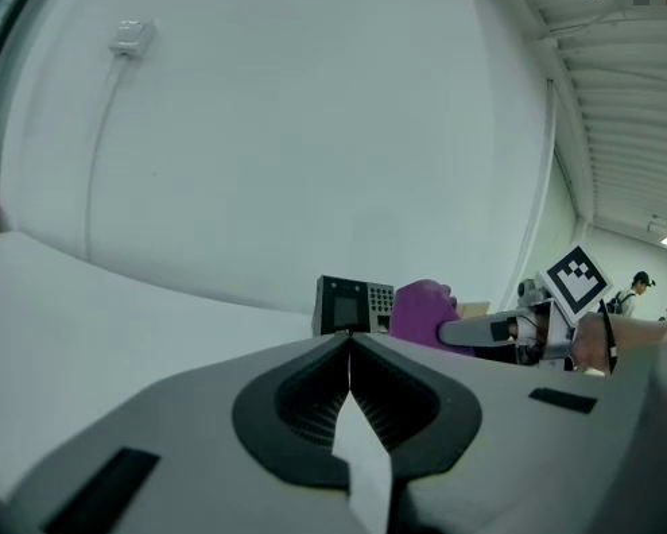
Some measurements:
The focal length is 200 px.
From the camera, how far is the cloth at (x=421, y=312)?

approx. 22.9 cm

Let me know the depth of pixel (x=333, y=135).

approx. 42.1 cm

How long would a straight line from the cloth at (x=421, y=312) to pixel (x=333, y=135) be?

approx. 42.7 cm

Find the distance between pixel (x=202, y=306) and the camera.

approx. 35.3 cm

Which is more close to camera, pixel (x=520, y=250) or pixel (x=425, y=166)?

pixel (x=425, y=166)

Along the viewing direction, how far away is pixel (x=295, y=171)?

approx. 42.7 cm

